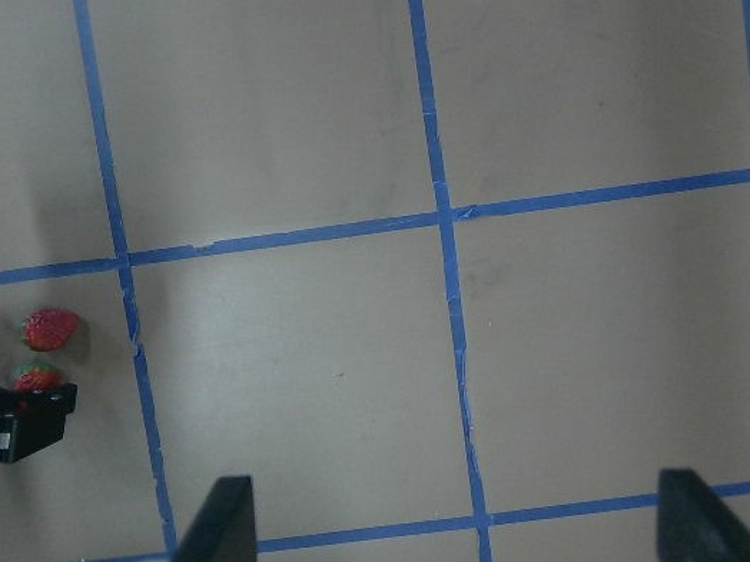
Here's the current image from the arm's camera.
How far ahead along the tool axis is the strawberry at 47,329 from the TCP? 31 centimeters ahead.
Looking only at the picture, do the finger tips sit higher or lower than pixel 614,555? In the picture, the finger tips appear higher than pixel 614,555.
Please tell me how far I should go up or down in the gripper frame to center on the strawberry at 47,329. Go 3 centimeters down.
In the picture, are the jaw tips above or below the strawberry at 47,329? In the picture, the jaw tips are below the strawberry at 47,329.
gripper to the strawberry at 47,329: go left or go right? I'm going with left.
